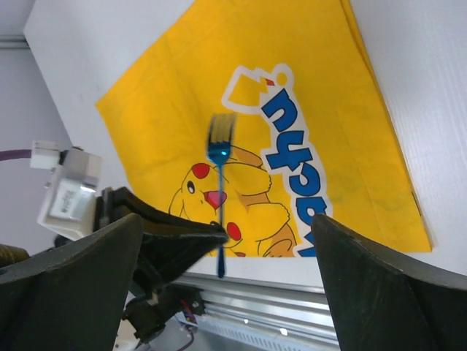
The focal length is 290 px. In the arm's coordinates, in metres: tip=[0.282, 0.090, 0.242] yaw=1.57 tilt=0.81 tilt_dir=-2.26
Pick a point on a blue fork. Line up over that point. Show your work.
Blue fork: pixel (221, 158)
Going straight down, the gripper lands at: (358, 135)
Offset right in the picture: about -0.081 m
Offset up in the picture: about -0.009 m
Picture right, in the arm's axes = (cos(yaw), sin(yaw)) = (cos(1.57), sin(1.57)) = (0.001, 1.000)
Picture up, in the arm's axes = (-sin(yaw), cos(yaw)) = (-1.000, 0.001)
Move = offset right * picture right + offset up * picture up = -0.081 * (0.001, 1.000) + (-0.009) * (-1.000, 0.001) = (0.009, -0.081) m
New position = tip + move = (0.282, 0.090) + (0.009, -0.081) = (0.291, 0.009) m
Distance to move = sqrt(0.009^2 + (-0.081)^2) = 0.081 m
Lined up before the move (within 0.02 m)? 0.081 >= 0.02, so no
